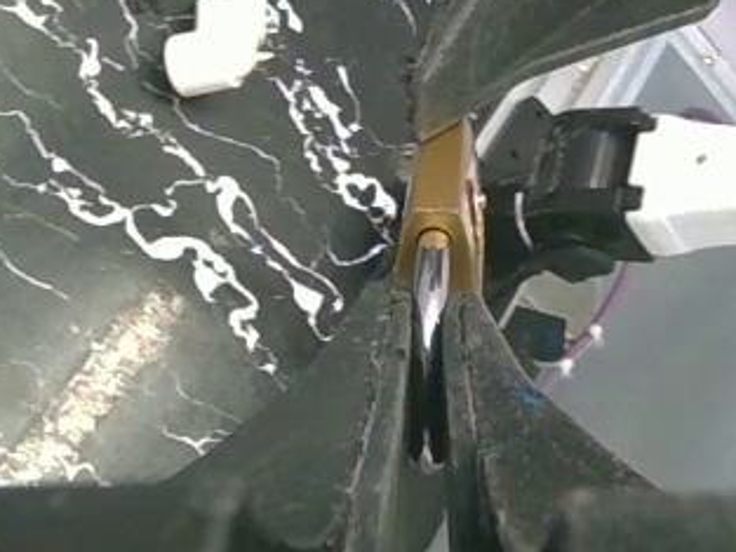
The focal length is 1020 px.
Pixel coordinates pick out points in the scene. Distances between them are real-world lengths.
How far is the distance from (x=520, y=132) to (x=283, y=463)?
1.980 feet

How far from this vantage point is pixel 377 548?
70mm

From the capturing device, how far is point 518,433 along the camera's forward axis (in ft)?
0.29

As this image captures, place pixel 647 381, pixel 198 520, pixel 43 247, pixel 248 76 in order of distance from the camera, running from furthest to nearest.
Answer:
pixel 647 381
pixel 248 76
pixel 43 247
pixel 198 520

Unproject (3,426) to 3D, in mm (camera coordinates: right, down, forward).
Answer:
(-170, 70, 498)

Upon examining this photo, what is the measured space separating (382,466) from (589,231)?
1.569ft

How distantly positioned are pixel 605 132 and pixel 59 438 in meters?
0.32

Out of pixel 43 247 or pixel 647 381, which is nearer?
pixel 43 247

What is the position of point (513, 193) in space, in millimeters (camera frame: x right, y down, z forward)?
(90, -51, 616)

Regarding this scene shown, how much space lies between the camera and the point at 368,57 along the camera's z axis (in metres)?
0.64

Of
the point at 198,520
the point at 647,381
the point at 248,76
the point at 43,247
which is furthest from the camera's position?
the point at 647,381

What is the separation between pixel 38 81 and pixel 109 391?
0.16m

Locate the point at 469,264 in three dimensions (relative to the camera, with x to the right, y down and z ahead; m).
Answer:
(0.015, -0.002, 0.149)

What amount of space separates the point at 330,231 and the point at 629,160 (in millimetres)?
179

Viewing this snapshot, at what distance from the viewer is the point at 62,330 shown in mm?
517

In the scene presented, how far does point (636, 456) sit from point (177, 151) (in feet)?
1.26

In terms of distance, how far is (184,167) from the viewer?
0.56 metres

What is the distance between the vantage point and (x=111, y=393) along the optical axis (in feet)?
1.73

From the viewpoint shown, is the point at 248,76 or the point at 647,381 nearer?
the point at 248,76

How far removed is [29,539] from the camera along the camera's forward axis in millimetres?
34

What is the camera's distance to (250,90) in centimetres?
58.9

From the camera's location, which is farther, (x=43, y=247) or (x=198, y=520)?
(x=43, y=247)

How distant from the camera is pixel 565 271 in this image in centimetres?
57.4
